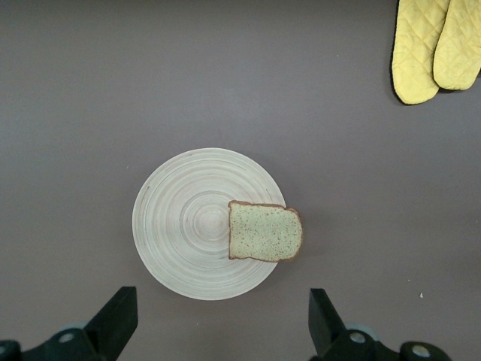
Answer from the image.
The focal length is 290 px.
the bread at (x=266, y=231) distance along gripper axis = 38.2cm
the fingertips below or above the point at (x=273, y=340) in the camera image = above
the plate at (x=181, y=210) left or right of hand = left
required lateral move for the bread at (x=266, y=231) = right
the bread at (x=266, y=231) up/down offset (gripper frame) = down: 6.1cm
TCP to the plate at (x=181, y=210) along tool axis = 41.5cm
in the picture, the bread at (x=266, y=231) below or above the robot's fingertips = above
